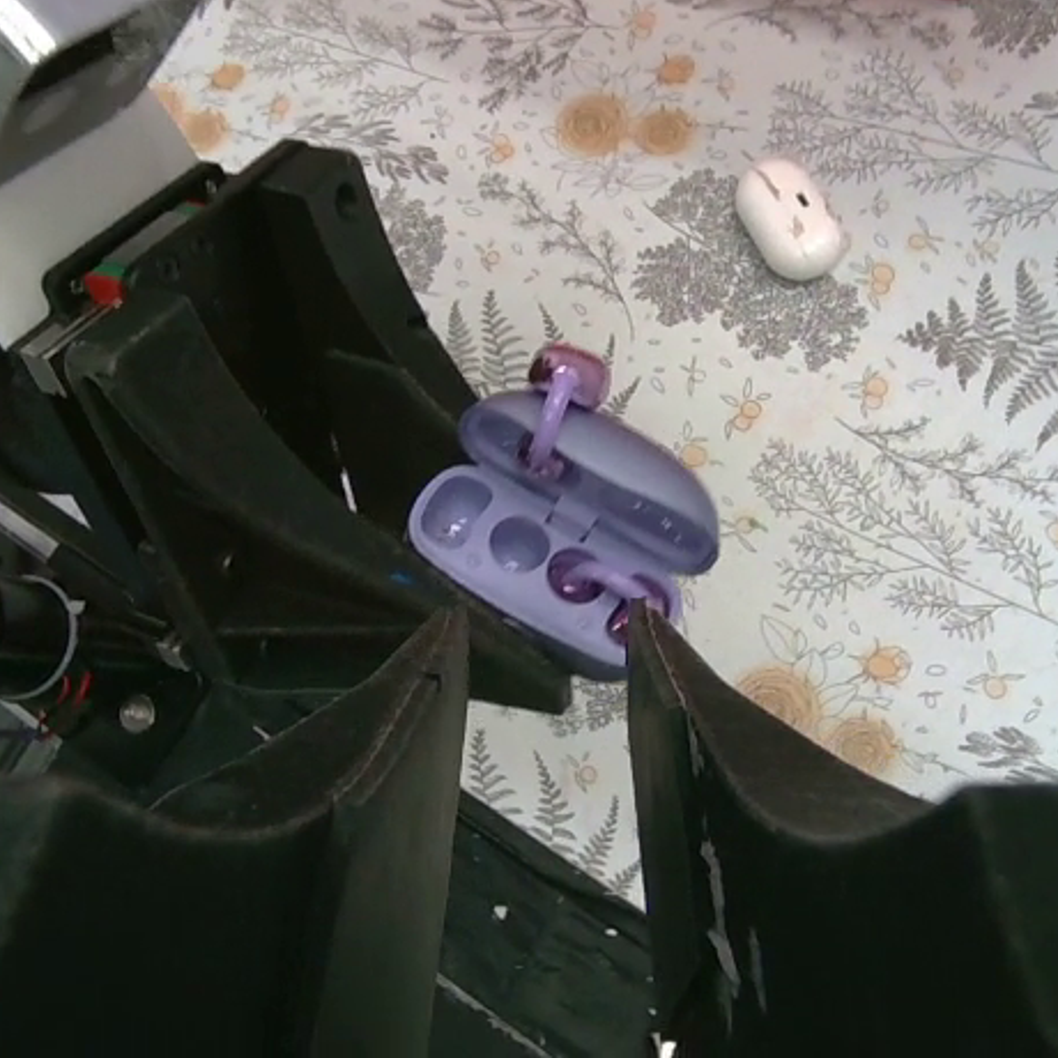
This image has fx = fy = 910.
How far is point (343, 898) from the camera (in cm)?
6.4
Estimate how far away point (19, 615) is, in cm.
43.9
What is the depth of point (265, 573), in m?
0.20
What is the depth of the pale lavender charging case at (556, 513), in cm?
20.1
